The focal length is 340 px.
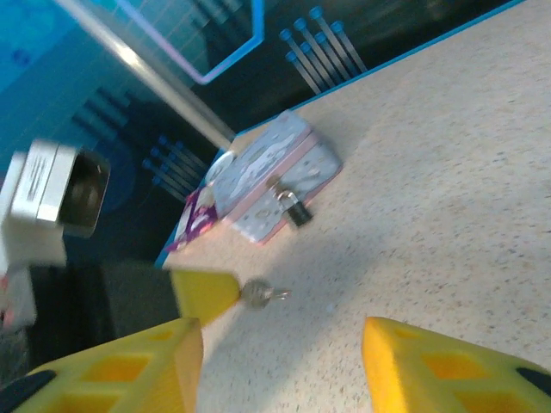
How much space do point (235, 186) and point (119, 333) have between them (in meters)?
0.348

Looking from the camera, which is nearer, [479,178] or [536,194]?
[536,194]

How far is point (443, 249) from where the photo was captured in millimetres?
293

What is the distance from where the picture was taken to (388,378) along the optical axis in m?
0.073

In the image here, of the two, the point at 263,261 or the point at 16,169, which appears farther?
the point at 263,261

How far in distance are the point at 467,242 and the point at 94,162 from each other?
0.285 m

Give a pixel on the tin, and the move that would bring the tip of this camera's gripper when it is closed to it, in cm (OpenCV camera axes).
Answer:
(275, 172), offset (-0.2, -8.3, 34.7)

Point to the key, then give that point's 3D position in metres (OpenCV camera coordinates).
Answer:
[258,294], at (-0.010, 0.047, 0.187)

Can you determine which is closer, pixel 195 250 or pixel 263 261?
pixel 263 261

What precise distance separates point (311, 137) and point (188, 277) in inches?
12.10

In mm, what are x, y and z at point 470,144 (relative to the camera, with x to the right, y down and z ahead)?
(198, -66, 341)

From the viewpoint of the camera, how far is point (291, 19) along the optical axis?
0.595 meters

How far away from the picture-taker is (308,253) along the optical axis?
1.352ft

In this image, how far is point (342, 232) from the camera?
39.4 centimetres

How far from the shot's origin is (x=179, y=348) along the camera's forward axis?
0.076 meters

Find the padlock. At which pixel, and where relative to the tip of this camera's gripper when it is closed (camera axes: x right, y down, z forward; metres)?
(294,207), offset (0.021, -0.037, 0.352)

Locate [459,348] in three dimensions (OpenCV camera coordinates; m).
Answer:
(0.039, 0.029, 0.071)

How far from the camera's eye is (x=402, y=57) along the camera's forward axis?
21.71 inches

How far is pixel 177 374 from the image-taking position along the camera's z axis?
0.075 metres

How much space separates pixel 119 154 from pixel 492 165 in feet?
2.311
